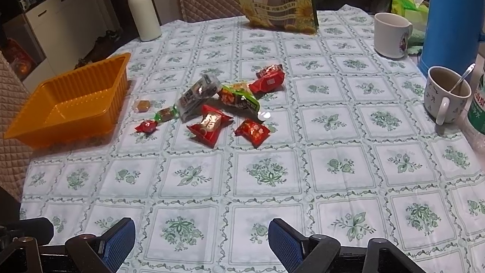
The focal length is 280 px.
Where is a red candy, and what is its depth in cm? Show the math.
Pixel: (250, 129)
Endpoints: (241, 124), (265, 139)
Size in the image = √((265 − 241)² + (139 − 124)²) = 28 px
True size ≈ 4.2 cm
Depth = focal length × true size / size in the image = 280 × 4.2 / 28 = 42.0 cm
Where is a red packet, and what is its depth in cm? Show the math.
Pixel: (207, 130)
Endpoints: (198, 139), (218, 110)
Size in the image = √((218 − 198)² + (139 − 110)²) = 35 px
True size ≈ 5.5 cm
Depth = focal length × true size / size in the image = 280 × 5.5 / 35 = 44.0 cm
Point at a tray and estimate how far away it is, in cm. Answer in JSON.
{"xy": [78, 104], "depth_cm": 60.1}
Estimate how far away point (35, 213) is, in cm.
39.6
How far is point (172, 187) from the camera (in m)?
0.371
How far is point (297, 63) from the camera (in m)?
0.513
